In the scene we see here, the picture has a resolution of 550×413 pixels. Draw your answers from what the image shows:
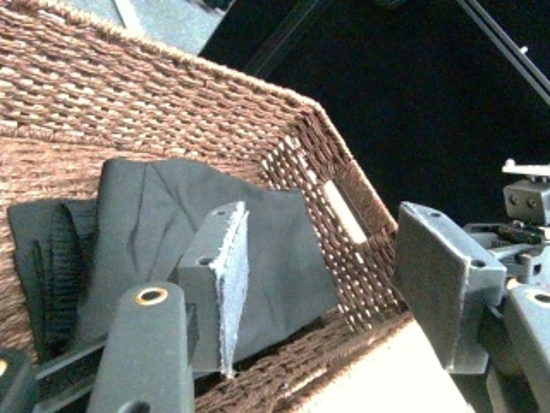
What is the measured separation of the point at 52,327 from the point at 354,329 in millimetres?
291

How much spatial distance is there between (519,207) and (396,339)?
0.161 meters

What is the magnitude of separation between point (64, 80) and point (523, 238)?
36.9 cm

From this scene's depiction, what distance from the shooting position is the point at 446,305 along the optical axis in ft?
0.254

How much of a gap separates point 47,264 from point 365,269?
29.2 centimetres

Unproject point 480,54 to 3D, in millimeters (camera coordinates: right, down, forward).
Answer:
(639, -474, 1128)

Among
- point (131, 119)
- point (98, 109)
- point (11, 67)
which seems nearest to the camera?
point (11, 67)

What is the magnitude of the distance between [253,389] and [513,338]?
0.255 m

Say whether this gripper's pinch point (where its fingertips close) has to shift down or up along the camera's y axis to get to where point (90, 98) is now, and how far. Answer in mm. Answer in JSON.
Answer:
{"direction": "up", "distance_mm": 91}

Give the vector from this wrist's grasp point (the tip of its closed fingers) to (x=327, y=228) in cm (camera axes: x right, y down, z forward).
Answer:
(4.6, 1.7, 31.4)

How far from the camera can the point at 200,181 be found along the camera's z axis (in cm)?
32.8

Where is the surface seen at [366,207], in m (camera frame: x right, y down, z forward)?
(0.098, 0.001, 0.394)

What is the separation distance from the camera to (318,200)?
0.431m

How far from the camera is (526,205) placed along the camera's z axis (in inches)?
11.74

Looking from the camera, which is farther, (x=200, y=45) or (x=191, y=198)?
(x=200, y=45)

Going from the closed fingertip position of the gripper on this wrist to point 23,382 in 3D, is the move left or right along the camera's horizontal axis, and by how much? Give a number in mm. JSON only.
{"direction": "left", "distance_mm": 49}

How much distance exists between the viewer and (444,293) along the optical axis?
3.08 inches

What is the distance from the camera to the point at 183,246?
9.93 inches

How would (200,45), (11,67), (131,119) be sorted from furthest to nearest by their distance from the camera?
1. (200,45)
2. (131,119)
3. (11,67)

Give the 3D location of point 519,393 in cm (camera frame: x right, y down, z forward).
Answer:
(4.2, 3.2, 6.2)

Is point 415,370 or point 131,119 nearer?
point 131,119

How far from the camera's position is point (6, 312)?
0.221 meters

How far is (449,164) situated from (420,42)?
1.404 feet

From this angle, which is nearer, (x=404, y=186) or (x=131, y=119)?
(x=131, y=119)

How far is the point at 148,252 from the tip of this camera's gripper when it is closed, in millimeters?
132

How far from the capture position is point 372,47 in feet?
4.444

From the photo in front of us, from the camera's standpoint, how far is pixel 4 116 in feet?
0.911
